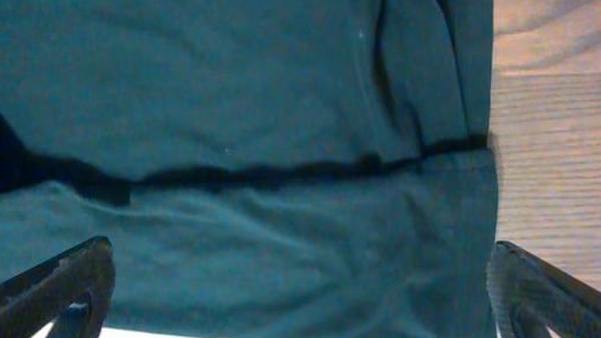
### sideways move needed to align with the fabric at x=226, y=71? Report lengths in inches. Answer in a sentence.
To line the gripper up with the fabric at x=226, y=71, it needs to move 1.8 in left.

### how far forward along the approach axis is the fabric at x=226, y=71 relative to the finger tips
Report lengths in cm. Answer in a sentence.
The fabric at x=226, y=71 lies ahead of the gripper tips, along the gripper axis, by 15.3 cm.

